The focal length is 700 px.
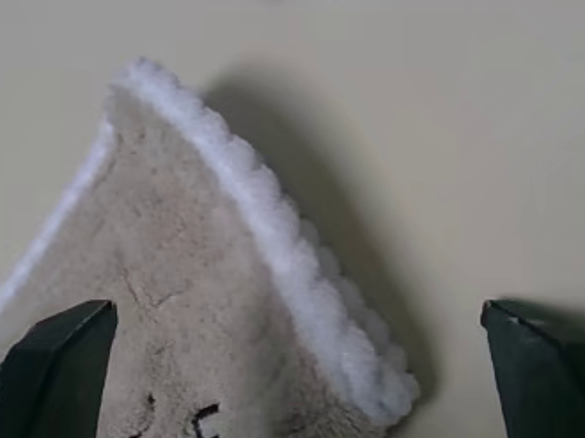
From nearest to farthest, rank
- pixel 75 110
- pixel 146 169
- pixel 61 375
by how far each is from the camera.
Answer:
pixel 61 375
pixel 146 169
pixel 75 110

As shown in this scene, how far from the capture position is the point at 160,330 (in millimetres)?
162

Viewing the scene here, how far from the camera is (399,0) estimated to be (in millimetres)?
155

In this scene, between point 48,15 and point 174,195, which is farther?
point 48,15

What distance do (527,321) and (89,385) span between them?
0.223 ft

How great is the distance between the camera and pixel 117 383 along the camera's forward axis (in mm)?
159

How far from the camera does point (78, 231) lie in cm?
19.4

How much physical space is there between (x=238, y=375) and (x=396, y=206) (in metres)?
0.05

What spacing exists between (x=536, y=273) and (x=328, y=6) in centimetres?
8.4

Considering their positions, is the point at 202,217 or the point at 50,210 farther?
the point at 50,210

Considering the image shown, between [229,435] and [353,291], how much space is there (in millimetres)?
39

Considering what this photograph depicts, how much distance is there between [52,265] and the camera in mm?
200

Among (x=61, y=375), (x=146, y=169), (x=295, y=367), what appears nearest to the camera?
(x=61, y=375)

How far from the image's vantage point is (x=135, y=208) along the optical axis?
0.18 metres

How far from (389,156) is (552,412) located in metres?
0.06

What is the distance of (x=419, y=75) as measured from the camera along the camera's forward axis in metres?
0.14

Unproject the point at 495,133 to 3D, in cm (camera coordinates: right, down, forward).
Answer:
(3.6, -1.5, 13.0)

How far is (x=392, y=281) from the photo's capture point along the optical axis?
0.440 feet

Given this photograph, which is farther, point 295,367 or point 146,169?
point 146,169

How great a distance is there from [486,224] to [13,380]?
0.08 meters

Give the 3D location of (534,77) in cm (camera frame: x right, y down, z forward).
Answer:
(4.2, -2.5, 12.9)

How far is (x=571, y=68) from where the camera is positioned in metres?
0.12

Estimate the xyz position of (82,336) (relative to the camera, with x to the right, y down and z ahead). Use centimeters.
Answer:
(-3.2, 1.8, 10.3)
